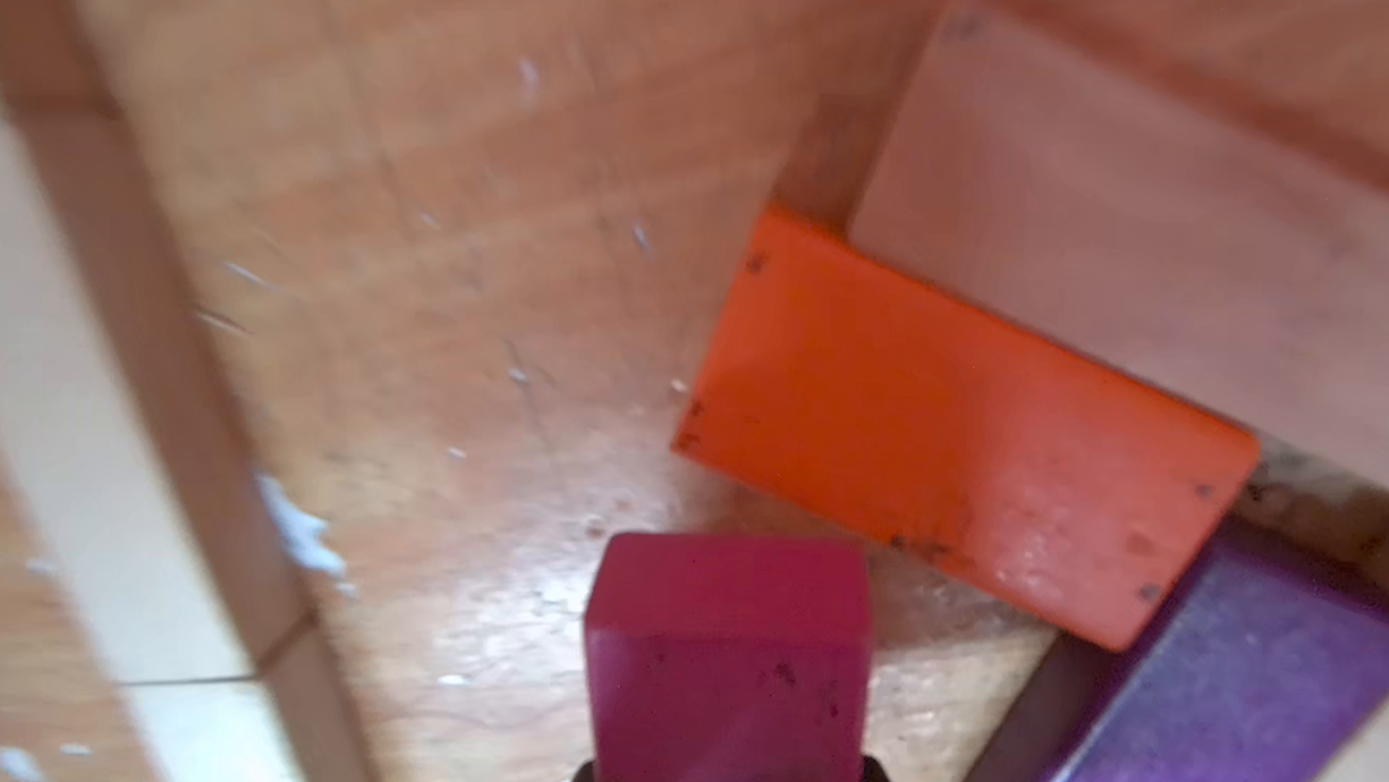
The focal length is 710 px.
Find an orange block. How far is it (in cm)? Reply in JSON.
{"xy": [940, 431], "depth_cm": 8.2}
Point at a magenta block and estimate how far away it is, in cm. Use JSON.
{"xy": [728, 626], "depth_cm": 7.0}
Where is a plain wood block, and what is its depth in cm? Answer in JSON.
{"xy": [1131, 225], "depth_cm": 7.5}
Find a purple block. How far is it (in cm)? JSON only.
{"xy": [1152, 749], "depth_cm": 9.3}
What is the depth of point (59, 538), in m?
0.10
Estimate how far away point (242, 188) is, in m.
0.10
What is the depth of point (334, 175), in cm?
9.5
